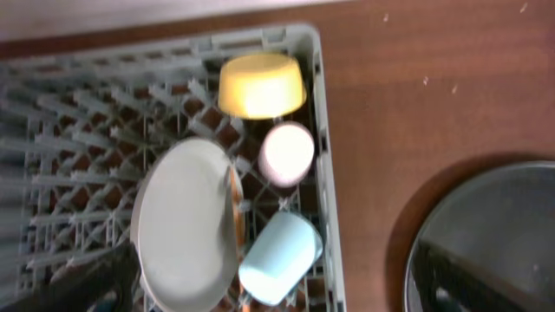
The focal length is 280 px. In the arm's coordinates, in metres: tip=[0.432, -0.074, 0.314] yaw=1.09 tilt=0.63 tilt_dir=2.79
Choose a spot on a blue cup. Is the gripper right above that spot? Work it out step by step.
Blue cup: at (280, 258)
Spot straight below the gripper: (297, 220)
Error right in the picture ≈ -0.018 m
Error up in the picture ≈ -0.039 m
Picture right, in the arm's axes = (cos(yaw), sin(yaw)) = (cos(1.09), sin(1.09)) = (0.462, 0.887)
Picture up, in the arm's axes = (-sin(yaw), cos(yaw)) = (-0.887, 0.462)
Move = error right × picture right + error up × picture up = -0.018 × (0.462, 0.887) + (-0.039) × (-0.887, 0.462) = (0.026, -0.034) m
Goal = tip + move = (0.432, -0.074) + (0.026, -0.034) = (0.458, -0.108) m
Distance to move = √(0.026² + (-0.034)²) = 0.043 m
Lined up (within 0.02 m)? 0.043 ≥ 0.02, so no
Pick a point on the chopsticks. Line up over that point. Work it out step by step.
Chopsticks: at (235, 208)
Spot straight below the gripper: (297, 220)
Error right in the picture ≈ -0.077 m
Error up in the picture ≈ 0.014 m
Picture right, in the arm's axes = (cos(yaw), sin(yaw)) = (cos(1.09), sin(1.09)) = (0.462, 0.887)
Picture up, in the arm's axes = (-sin(yaw), cos(yaw)) = (-0.887, 0.462)
Move = error right × picture right + error up × picture up = -0.077 × (0.462, 0.887) + 0.014 × (-0.887, 0.462) = (-0.048, -0.062) m
Goal = tip + move = (0.432, -0.074) + (-0.048, -0.062) = (0.384, -0.136) m
Distance to move = √((-0.048)² + (-0.062)²) = 0.078 m
Lined up to begin with (within 0.02 m)? 0.078 ≥ 0.02, so no
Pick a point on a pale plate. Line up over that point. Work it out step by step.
Pale plate: at (187, 224)
Spot straight below the gripper: (297, 220)
Error right in the picture ≈ -0.119 m
Error up in the picture ≈ -0.005 m
Picture right, in the arm's axes = (cos(yaw), sin(yaw)) = (cos(1.09), sin(1.09)) = (0.462, 0.887)
Picture up, in the arm's axes = (-sin(yaw), cos(yaw)) = (-0.887, 0.462)
Move = error right × picture right + error up × picture up = -0.119 × (0.462, 0.887) + (-0.005) × (-0.887, 0.462) = (-0.051, -0.108) m
Goal = tip + move = (0.432, -0.074) + (-0.051, -0.108) = (0.381, -0.182) m
Distance to move = √((-0.051)² + (-0.108)²) = 0.119 m
Lined up to begin with (within 0.02 m)? 0.119 ≥ 0.02, so no
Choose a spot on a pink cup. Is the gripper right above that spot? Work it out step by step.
Pink cup: at (286, 153)
Spot straight below the gripper: (297, 220)
Error right in the picture ≈ -0.011 m
Error up in the picture ≈ 0.075 m
Picture right, in the arm's axes = (cos(yaw), sin(yaw)) = (cos(1.09), sin(1.09)) = (0.462, 0.887)
Picture up, in the arm's axes = (-sin(yaw), cos(yaw)) = (-0.887, 0.462)
Move = error right × picture right + error up × picture up = -0.011 × (0.462, 0.887) + 0.075 × (-0.887, 0.462) = (-0.072, 0.025) m
Goal = tip + move = (0.432, -0.074) + (-0.072, 0.025) = (0.360, -0.049) m
Distance to move = √((-0.072)² + 0.025²) = 0.076 m
Lined up (within 0.02 m)? 0.076 ≥ 0.02, so no
